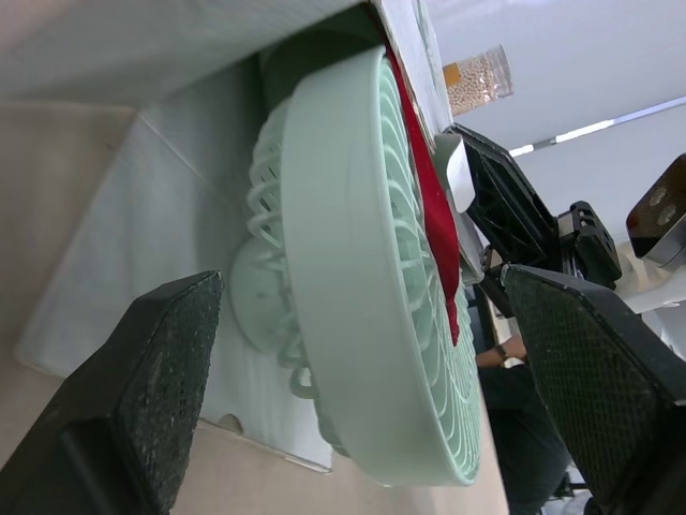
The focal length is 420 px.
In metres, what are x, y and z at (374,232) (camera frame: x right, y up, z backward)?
(0.006, 0.005, -0.079)

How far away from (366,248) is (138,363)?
4.3cm

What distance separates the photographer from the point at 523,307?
0.306 ft

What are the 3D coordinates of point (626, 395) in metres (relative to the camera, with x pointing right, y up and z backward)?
(0.042, -0.021, -0.062)

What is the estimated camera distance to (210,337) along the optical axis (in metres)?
0.09

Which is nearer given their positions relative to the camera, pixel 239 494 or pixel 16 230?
pixel 16 230

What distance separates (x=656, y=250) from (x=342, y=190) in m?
0.17

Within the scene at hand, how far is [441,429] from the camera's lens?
0.287 ft

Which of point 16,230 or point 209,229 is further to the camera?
point 209,229

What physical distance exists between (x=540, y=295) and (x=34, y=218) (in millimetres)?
111

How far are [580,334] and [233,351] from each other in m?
0.11

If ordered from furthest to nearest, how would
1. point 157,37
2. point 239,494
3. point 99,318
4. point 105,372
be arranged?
point 239,494 > point 99,318 > point 157,37 > point 105,372

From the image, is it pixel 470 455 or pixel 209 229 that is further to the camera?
pixel 209 229

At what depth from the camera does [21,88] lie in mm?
90

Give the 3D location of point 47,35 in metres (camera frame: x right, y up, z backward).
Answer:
(-0.053, 0.040, -0.075)

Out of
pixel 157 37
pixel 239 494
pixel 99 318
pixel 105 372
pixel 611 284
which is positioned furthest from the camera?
pixel 611 284

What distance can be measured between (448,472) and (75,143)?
121 millimetres

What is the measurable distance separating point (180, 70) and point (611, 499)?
121 mm

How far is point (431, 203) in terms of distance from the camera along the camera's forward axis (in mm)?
119

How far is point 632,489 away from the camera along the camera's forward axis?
0.06 meters

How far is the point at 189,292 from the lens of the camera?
0.260 feet

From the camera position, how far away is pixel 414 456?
0.295 feet

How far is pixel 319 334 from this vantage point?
0.08 meters
